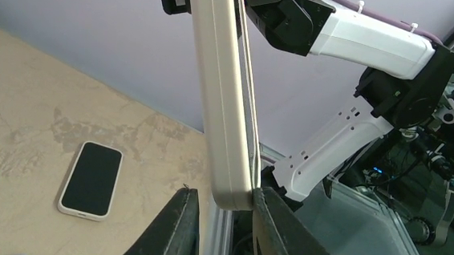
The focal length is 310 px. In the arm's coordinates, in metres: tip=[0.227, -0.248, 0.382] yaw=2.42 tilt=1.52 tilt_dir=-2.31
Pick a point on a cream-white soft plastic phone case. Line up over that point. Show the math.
Cream-white soft plastic phone case: at (234, 173)
Spot straight below the gripper: (225, 204)
Error right in the picture ~ -0.003 m
Error up in the picture ~ 0.000 m
Picture right, in the arm's axes = (cos(yaw), sin(yaw)) = (cos(2.42), sin(2.42)) = (-0.751, 0.661)
Picture up, in the arm's axes = (-sin(yaw), cos(yaw)) = (-0.661, -0.751)
Move = error right * picture right + error up * picture up = -0.003 * (-0.751, 0.661) + 0.000 * (-0.661, -0.751) = (0.002, -0.002) m
Goal = tip + move = (0.227, -0.248) + (0.002, -0.002) = (0.229, -0.250) m
Length of the move = sqrt(0.002**2 + (-0.002)**2) = 0.003 m
Already lined up (within 0.02 m)? 0.003 < 0.02, so yes
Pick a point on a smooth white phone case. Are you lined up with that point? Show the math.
Smooth white phone case: at (74, 212)
Spot straight below the gripper: (225, 204)
Error right in the picture ~ -0.061 m
Error up in the picture ~ 0.249 m (measured in the arm's xy plane; from this camera angle, the point appears below the landing spot)
Picture right, in the arm's axes = (cos(yaw), sin(yaw)) = (cos(2.42), sin(2.42)) = (-0.751, 0.661)
Picture up, in the arm's axes = (-sin(yaw), cos(yaw)) = (-0.661, -0.751)
Move = error right * picture right + error up * picture up = -0.061 * (-0.751, 0.661) + 0.249 * (-0.661, -0.751) = (-0.119, -0.227) m
Goal = tip + move = (0.227, -0.248) + (-0.119, -0.227) = (0.108, -0.475) m
Length of the move = sqrt((-0.119)**2 + (-0.227)**2) = 0.256 m
Lined up (within 0.02 m)? 0.256 >= 0.02, so no
